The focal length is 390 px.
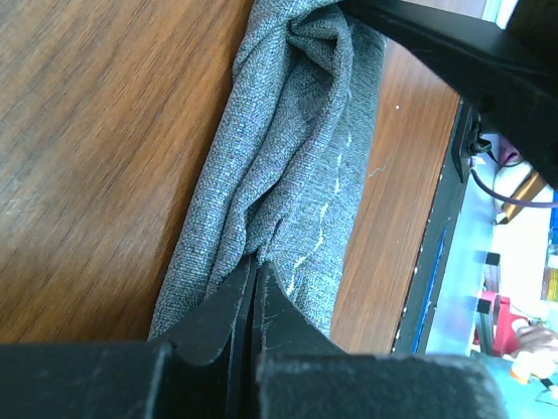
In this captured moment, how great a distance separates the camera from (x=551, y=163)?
0.12 m

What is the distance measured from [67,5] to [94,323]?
80 millimetres

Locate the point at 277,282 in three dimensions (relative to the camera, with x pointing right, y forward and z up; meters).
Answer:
(0.000, 0.118, -0.022)

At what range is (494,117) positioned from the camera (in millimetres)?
137

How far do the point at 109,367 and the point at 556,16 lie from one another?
0.18 m

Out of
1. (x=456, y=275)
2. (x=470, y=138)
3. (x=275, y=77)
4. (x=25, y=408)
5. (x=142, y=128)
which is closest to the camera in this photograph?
(x=25, y=408)

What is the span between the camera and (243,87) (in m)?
0.13

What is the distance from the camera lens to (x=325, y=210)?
154mm

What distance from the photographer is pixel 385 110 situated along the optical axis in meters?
0.27

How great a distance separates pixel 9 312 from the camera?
0.09 meters

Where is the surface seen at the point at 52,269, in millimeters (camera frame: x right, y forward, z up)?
(-55, 95, -15)

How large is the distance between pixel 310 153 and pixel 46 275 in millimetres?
87

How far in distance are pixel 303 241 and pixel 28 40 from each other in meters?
0.10

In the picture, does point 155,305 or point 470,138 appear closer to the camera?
point 155,305

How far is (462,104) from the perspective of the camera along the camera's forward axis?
0.49m

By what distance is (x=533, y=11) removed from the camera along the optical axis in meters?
0.16

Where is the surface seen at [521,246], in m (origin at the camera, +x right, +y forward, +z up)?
(1.450, 2.334, -0.220)

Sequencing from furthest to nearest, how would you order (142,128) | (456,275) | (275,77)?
(456,275)
(275,77)
(142,128)

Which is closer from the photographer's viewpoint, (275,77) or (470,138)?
(275,77)

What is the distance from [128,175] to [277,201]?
0.05 meters

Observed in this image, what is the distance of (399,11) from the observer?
0.15 m

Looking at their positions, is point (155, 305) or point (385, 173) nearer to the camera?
point (155, 305)

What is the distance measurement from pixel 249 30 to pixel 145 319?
10.0cm
